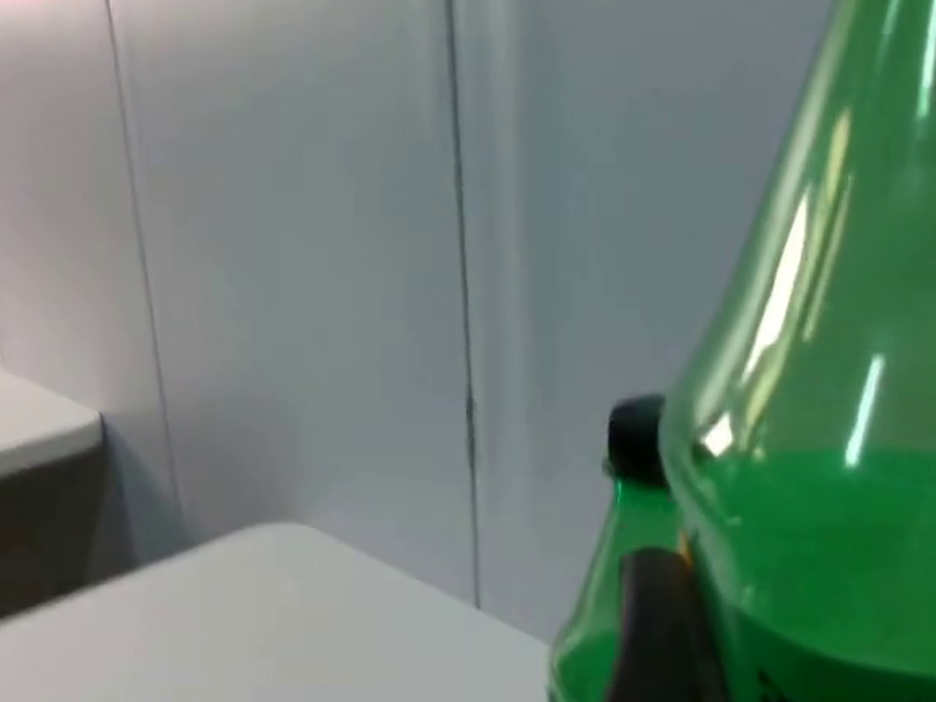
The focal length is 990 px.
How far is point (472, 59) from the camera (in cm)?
51.3
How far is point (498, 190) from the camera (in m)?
0.520
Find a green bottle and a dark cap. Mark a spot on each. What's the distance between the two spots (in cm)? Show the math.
Green bottle: at (642, 519), depth ≈ 24.7 cm
Dark cap: at (634, 459), depth ≈ 24.5 cm
Offset in the image plane ≈ 1.5 cm
Depth offset = 24.7 − 24.5 = 0.2 cm
Total distance = √(offset in the image plane² + depth offset²) = √(1.5² + 0.2²) = 1.5 cm
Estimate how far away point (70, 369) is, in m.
0.983
